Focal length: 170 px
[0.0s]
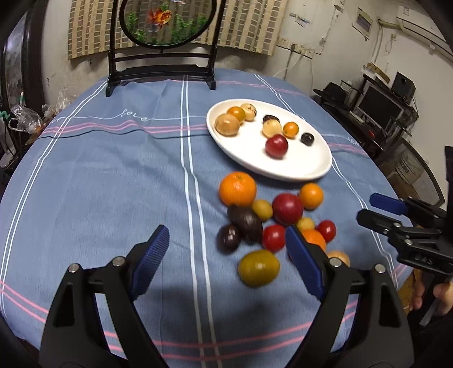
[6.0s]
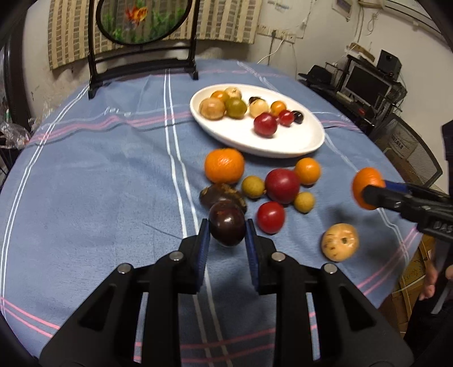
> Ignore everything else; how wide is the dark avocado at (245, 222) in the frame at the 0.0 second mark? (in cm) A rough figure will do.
2 centimetres
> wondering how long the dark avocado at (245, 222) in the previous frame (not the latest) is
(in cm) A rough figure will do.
5 centimetres
